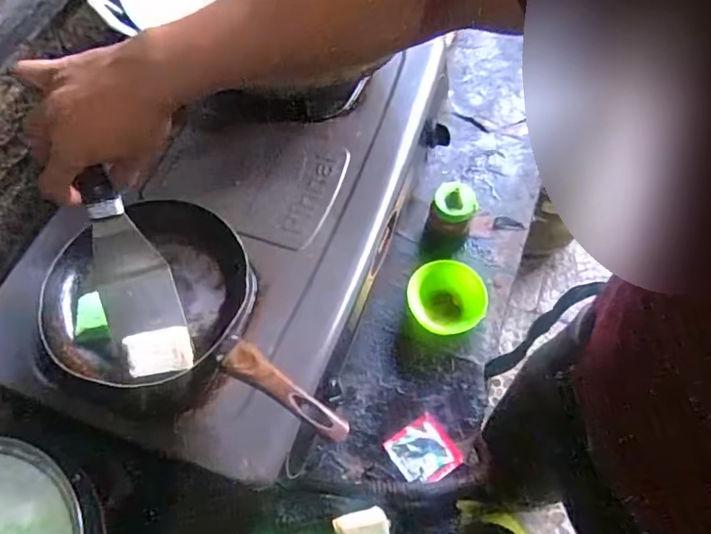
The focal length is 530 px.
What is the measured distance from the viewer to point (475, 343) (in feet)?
2.561

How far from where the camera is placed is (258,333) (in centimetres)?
62.6

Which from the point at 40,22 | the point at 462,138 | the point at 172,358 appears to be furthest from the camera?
the point at 462,138

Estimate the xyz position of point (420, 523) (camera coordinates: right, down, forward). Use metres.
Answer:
(0.083, 0.326, 0.672)

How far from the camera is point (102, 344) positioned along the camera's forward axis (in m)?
0.578

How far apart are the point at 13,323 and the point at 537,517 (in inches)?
45.65

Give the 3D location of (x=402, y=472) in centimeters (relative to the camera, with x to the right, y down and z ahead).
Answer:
(6.2, 26.7, 68.7)

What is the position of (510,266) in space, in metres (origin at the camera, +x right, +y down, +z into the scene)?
(0.244, -0.001, 0.834)

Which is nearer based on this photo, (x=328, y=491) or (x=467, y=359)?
(x=328, y=491)

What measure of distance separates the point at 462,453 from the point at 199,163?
0.515 m

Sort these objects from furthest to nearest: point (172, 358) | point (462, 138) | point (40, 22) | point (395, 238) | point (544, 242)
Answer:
point (544, 242), point (462, 138), point (395, 238), point (40, 22), point (172, 358)

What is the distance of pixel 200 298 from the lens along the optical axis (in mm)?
593

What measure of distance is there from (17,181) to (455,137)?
0.679 metres

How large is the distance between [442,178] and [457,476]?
18.96 inches

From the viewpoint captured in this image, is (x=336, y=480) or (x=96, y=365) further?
(x=336, y=480)

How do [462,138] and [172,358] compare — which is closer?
[172,358]

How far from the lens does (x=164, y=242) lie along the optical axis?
0.606 meters

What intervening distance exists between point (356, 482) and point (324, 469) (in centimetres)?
4.5

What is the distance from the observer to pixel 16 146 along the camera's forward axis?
67.6 cm

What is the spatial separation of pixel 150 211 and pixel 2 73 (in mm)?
253

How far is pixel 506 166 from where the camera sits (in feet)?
3.039

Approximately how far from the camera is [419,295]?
776 millimetres

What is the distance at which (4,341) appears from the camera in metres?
0.617
